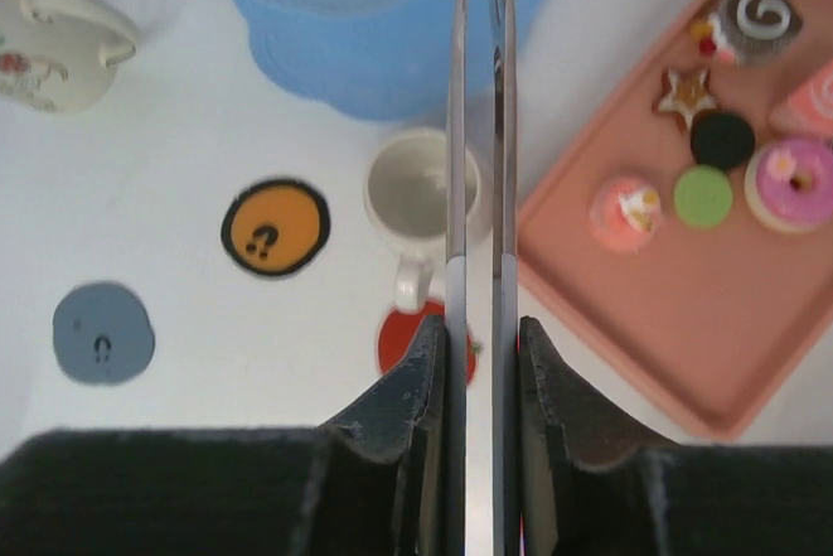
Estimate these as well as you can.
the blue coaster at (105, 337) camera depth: 44.6 centimetres.
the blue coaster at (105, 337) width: 8.6 centimetres.
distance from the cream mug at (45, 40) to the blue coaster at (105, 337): 23.0 centimetres.
